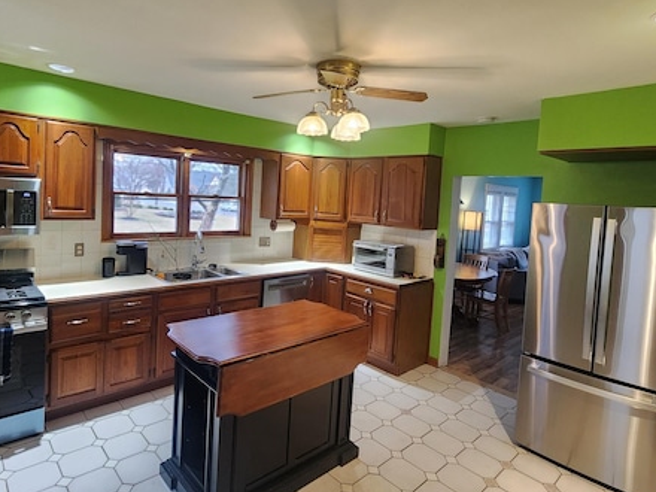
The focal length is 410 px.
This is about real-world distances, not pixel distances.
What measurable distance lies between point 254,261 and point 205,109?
5.76 feet

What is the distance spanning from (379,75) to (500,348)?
12.5 ft

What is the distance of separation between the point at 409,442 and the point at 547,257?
1593mm

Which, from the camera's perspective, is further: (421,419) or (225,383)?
(421,419)

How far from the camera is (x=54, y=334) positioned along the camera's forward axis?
8.87ft

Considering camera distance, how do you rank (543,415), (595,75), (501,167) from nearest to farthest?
(595,75) → (543,415) → (501,167)

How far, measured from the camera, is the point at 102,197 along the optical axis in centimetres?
329

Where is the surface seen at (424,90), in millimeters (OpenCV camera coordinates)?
(649, -1081, 2843)

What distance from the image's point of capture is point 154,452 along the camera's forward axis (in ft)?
8.66

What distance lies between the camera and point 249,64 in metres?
2.38

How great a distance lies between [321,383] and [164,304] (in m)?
1.55

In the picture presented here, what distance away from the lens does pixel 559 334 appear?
2.90 metres

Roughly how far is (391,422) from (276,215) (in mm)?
2299

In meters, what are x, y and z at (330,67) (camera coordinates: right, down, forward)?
(0.00, -0.97, 2.19)

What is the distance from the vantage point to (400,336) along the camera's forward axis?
13.4 ft

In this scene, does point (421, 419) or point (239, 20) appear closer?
point (239, 20)

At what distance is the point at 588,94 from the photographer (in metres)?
2.75

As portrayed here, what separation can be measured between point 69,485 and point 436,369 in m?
3.28

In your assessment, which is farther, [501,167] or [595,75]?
[501,167]

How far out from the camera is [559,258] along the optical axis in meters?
2.85

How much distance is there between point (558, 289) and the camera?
9.42 ft

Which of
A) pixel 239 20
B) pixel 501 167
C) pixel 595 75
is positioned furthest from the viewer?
pixel 501 167

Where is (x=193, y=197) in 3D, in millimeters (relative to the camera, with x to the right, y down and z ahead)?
(-1337, -481, 3910)
